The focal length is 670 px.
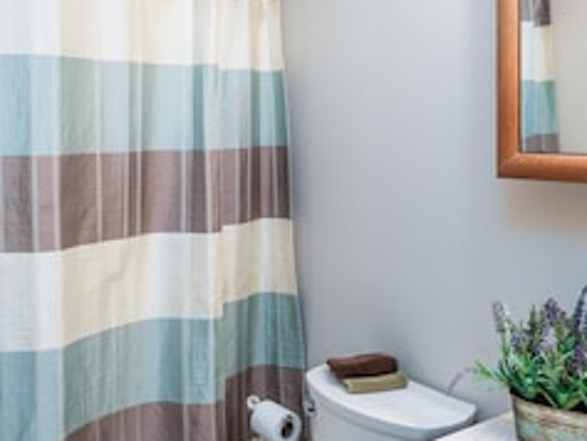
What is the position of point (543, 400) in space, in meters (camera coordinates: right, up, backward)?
(0.44, -0.31, -1.20)

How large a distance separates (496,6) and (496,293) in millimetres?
606

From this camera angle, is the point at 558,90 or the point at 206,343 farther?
the point at 206,343

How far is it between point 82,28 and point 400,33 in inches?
30.2

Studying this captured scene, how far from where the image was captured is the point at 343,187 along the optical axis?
5.96 ft

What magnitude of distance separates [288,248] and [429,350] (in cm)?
57

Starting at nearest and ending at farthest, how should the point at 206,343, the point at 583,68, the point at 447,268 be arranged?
the point at 583,68 < the point at 447,268 < the point at 206,343

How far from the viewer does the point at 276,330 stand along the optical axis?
6.65ft

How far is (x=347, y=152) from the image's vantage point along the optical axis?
70.3 inches

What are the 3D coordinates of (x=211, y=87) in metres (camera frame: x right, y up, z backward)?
(-0.22, 0.37, -1.81)

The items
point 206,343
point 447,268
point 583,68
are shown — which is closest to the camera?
point 583,68

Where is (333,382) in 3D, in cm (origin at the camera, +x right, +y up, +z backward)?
(9, -37, -161)

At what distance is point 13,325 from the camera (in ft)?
5.21

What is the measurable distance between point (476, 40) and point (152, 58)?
32.8 inches

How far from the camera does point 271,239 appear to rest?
1.99 meters

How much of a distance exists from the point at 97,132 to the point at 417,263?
84cm

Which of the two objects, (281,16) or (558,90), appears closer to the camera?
(558,90)

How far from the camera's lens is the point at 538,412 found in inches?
47.1

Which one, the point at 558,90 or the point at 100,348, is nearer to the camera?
the point at 558,90

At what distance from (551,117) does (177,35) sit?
3.25ft

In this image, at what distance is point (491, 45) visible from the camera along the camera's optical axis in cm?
138

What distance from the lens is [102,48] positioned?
164 centimetres

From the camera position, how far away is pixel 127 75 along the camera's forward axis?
168 centimetres
